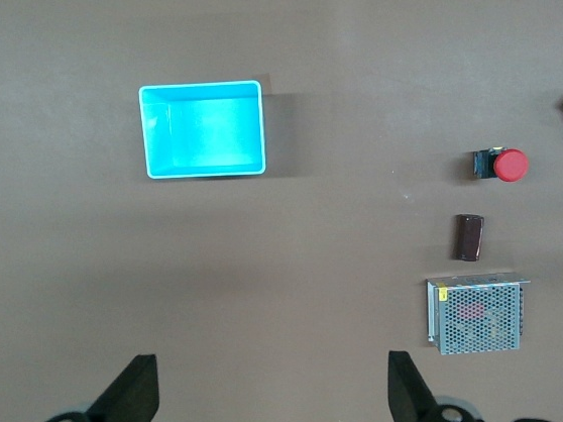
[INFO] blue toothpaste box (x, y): not in the image
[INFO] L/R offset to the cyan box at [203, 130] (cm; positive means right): -12
